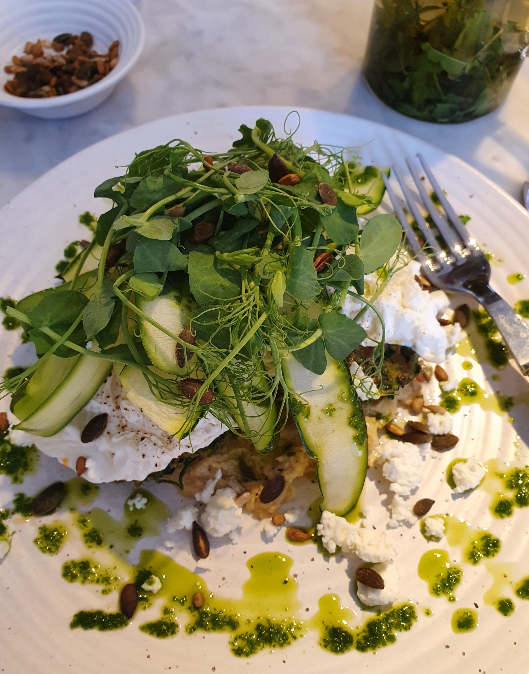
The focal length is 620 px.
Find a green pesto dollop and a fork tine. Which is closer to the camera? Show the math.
Green pesto dollop: pixel (264, 638), depth ~ 21.8 cm
Fork tine: pixel (434, 212), depth ~ 27.1 cm
Compare the depths: 21.8 < 27.1
Closer: green pesto dollop
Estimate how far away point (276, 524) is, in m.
0.240
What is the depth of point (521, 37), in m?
0.275
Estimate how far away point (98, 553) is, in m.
0.232
